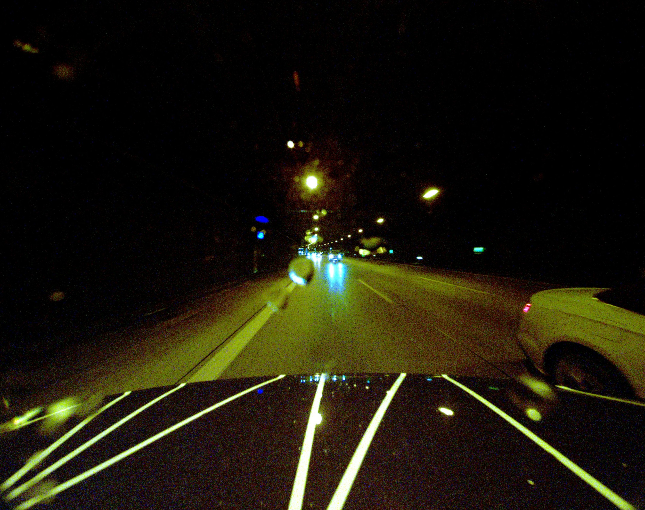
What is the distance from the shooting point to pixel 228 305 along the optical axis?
8.05 meters

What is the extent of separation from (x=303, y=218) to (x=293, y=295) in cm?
1536

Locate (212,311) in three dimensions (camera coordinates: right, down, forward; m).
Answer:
(-3.36, 1.72, 7.20)

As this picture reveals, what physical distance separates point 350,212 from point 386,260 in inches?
748

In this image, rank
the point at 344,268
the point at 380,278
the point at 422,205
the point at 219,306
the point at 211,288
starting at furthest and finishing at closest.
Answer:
the point at 344,268, the point at 422,205, the point at 380,278, the point at 211,288, the point at 219,306

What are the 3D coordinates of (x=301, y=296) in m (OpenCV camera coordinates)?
(-0.81, 1.62, 9.09)

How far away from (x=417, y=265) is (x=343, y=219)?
8987 millimetres

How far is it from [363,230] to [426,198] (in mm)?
20345

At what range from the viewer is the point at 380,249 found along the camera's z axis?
42.2 metres

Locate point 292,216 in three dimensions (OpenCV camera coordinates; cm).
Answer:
(-290, -366, 2238)

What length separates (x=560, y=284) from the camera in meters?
2.37

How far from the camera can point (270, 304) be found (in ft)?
26.0

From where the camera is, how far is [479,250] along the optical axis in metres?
16.0

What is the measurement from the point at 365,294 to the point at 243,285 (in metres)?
6.81

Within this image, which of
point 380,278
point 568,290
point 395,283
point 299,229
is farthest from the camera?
point 299,229

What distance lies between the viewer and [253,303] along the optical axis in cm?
830

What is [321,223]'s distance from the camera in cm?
2789

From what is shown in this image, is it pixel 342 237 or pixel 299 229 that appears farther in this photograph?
pixel 342 237

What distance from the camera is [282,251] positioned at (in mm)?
31370

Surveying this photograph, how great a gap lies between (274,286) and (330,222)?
15438 mm

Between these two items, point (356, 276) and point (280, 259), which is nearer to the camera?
point (356, 276)

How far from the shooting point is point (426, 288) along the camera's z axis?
981cm
